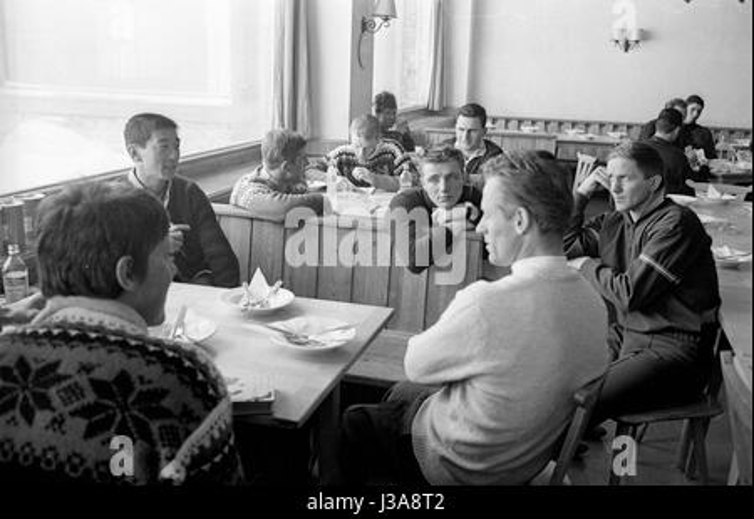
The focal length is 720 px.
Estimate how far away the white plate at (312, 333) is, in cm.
194.2
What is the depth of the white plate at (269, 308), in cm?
217.6
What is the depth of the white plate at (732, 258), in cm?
254.1
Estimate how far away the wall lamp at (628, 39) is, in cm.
851.6
